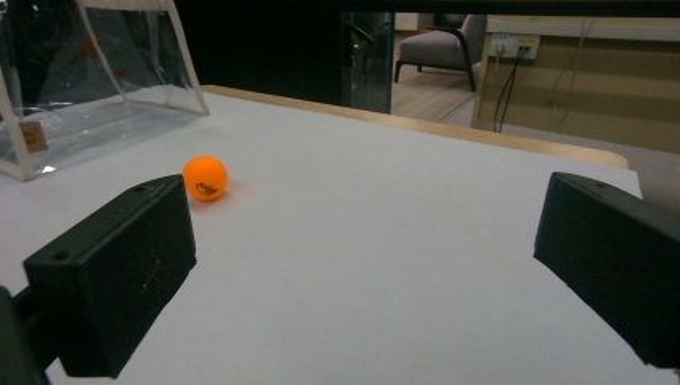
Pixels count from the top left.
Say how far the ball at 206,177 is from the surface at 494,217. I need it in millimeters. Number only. 243
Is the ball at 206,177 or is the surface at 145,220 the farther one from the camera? ball at 206,177
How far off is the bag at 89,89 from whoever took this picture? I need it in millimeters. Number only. 495
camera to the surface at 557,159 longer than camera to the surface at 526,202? Yes.
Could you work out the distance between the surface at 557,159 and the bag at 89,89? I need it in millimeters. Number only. 612
